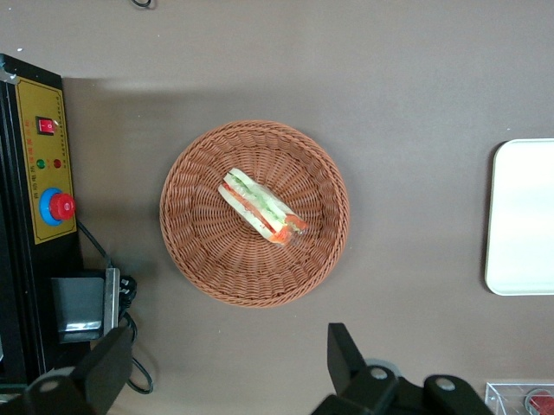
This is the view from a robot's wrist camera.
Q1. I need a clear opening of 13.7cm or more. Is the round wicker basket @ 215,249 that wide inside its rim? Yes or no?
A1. Yes.

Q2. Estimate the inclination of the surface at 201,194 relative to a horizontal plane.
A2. ~10°.

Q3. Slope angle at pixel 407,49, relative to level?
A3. ~0°.

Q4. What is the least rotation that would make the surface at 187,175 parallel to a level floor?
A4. ~56°.

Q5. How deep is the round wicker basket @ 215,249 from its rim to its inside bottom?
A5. ~4.4cm.

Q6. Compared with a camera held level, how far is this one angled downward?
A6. ~82°.

